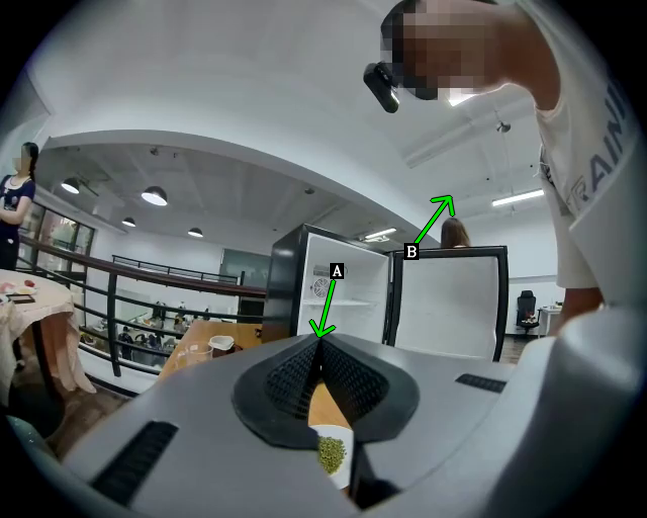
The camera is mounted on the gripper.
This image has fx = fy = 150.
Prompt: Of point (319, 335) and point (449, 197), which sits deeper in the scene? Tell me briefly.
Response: That would be point (449, 197).

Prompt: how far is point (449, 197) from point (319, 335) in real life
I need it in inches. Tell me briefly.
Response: About 179.0 inches apart.

